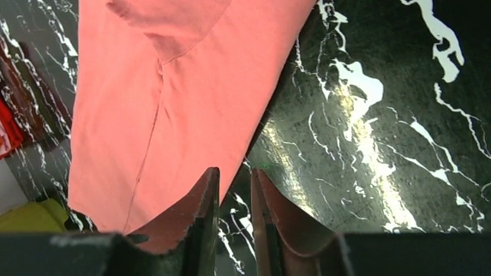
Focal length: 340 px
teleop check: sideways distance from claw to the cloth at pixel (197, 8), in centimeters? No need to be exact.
left 3cm
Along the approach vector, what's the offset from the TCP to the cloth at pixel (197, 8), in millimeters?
about 169mm
